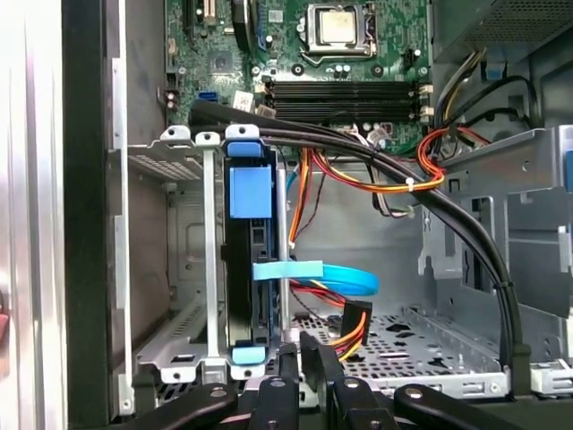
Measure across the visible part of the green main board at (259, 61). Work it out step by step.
Real size ≈ 24.5 cm
Edges: (166, 61), (428, 61)
Apparent size = 428 − 166 = 262 px
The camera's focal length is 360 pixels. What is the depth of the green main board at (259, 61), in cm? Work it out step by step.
Distance = focal length × real size / apparent size = 360 × 24.5 / 262 = 33.7 cm
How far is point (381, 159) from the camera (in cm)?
26.4
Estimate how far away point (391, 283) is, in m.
0.344
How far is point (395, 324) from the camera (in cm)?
30.6
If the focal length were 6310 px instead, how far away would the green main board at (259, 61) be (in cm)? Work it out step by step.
Distance = focal length × real size / apparent size = 6310 × 24.5 / 262 = 590.1 cm
